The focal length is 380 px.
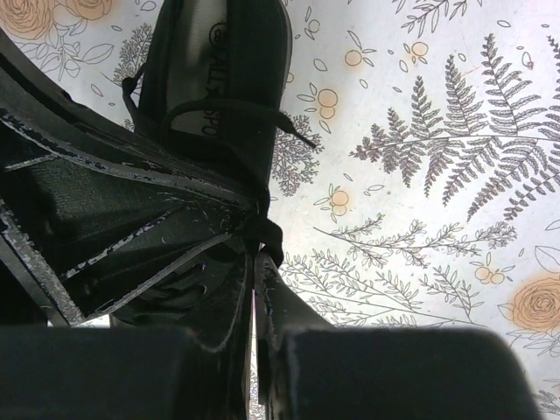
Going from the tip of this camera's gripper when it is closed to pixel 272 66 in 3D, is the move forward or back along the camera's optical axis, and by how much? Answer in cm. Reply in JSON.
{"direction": "forward", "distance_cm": 2.3}

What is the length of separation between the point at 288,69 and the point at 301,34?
0.019 m

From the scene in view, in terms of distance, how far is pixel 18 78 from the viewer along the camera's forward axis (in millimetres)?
105

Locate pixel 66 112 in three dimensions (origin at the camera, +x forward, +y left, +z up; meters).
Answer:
(0.115, 0.067, 0.031)

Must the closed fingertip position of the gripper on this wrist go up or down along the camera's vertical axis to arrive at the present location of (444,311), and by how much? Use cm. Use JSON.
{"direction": "down", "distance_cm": 4.9}

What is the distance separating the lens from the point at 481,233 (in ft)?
0.784

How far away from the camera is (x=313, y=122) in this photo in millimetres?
219

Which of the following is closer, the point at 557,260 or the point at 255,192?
the point at 255,192

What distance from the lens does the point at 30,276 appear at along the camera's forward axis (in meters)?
0.109

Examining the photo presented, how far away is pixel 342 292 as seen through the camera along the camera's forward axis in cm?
26.1

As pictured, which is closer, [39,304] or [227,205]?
[39,304]

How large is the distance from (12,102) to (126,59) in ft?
0.446

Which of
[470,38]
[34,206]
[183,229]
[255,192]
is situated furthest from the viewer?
[470,38]

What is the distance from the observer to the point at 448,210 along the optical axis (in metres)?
0.234

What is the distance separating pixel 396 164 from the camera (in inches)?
8.87

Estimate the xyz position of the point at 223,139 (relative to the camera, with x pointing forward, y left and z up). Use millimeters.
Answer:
(169, 25, 31)

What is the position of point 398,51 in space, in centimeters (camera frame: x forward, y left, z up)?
(20.2, -6.2, 8.3)

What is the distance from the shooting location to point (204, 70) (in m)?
0.160

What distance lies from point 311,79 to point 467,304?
0.179 metres

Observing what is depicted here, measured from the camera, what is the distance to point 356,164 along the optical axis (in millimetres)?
227

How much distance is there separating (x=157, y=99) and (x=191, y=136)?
0.072ft

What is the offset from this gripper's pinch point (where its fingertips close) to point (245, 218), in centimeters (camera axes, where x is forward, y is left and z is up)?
(0.9, 0.4, 1.6)

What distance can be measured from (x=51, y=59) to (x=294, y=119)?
146 mm

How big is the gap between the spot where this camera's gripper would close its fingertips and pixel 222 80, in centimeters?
7.9

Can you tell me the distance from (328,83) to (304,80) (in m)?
0.013

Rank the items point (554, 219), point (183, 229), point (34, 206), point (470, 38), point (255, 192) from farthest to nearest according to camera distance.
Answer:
point (554, 219)
point (470, 38)
point (255, 192)
point (183, 229)
point (34, 206)
